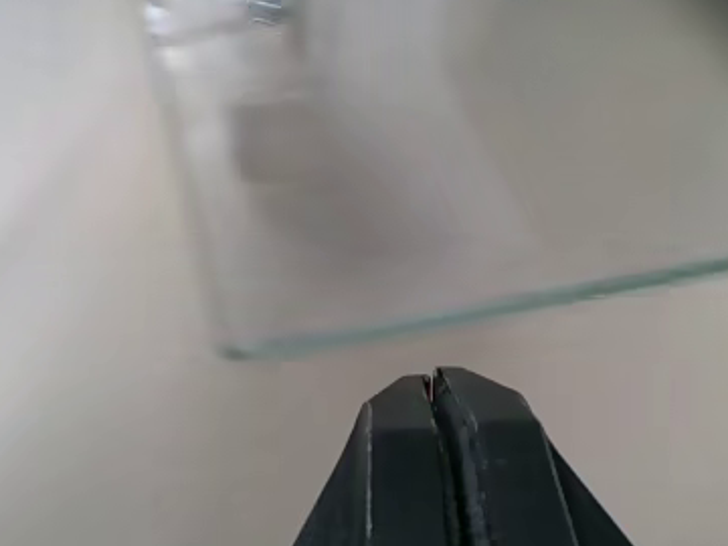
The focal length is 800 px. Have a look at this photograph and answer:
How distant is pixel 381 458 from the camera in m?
0.070

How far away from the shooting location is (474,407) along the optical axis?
0.077 m

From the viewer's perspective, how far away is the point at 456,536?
0.214ft

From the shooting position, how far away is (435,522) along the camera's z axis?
0.064 meters

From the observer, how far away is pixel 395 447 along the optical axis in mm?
72

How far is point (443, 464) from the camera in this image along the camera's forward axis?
0.236 ft

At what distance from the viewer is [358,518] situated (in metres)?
0.066
